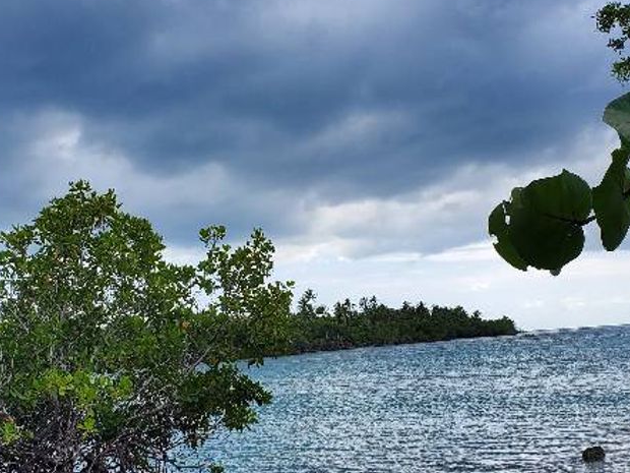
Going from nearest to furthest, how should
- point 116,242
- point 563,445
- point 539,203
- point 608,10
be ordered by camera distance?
point 539,203 → point 608,10 → point 116,242 → point 563,445

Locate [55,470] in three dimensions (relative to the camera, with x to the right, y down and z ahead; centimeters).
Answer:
(-554, 500, 1693)

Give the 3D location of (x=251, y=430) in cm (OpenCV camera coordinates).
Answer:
(-343, 1050, 4289)

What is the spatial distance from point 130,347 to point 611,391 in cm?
4320

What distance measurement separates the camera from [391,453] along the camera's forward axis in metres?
30.4

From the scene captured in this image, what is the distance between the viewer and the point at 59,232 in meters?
17.0

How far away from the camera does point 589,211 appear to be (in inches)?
42.7

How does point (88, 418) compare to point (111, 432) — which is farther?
point (111, 432)

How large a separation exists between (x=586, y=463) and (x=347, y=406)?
98.5 feet

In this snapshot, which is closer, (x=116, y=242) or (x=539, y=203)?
(x=539, y=203)

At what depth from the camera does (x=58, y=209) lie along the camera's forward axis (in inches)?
669

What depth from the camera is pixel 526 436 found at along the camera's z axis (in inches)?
1296

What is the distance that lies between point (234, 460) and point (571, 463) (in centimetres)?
1362

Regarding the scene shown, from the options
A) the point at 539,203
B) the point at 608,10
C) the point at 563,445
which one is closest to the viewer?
the point at 539,203

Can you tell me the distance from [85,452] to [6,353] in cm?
276

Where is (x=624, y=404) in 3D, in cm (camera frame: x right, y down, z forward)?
(1683, 915, 4332)

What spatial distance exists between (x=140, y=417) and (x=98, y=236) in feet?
13.3

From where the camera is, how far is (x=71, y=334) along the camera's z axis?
1718 cm

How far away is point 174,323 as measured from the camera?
56.7 ft

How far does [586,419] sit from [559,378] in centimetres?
2997

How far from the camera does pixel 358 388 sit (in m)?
72.6

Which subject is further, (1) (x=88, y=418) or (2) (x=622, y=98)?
(1) (x=88, y=418)

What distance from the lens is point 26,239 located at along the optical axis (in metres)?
17.0
